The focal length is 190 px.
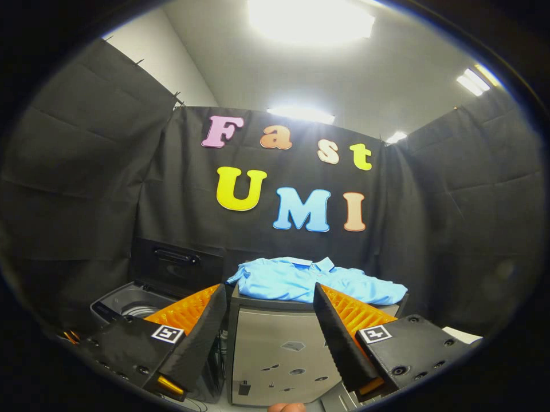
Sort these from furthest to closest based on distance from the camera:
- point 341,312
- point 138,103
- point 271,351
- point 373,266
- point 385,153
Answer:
point 385,153, point 373,266, point 138,103, point 271,351, point 341,312

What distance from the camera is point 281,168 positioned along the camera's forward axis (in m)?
1.25

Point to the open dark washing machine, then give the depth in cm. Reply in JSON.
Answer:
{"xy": [137, 300], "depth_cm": 44.4}

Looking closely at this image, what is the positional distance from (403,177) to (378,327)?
1.53 metres

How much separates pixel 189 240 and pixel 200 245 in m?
0.08

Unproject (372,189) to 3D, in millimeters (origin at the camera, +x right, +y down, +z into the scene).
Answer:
(759, -158, 1328)

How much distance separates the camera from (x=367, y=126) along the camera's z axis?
8.079 ft

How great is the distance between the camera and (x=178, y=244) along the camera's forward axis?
39.94 inches

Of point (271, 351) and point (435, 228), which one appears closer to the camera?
point (271, 351)

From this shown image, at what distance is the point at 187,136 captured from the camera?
1153mm

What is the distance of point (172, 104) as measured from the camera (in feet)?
3.83

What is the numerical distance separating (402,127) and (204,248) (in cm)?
323.6

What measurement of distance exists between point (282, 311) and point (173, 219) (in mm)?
1002

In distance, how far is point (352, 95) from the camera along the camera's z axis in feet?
6.36

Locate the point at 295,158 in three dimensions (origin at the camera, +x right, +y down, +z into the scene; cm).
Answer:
(14.1, -37.8, 126.5)

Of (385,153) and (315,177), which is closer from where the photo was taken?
(315,177)

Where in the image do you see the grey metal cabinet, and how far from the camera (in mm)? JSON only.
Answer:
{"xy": [281, 349], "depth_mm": 253}

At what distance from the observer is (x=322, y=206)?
1227mm

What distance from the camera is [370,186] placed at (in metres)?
1.33
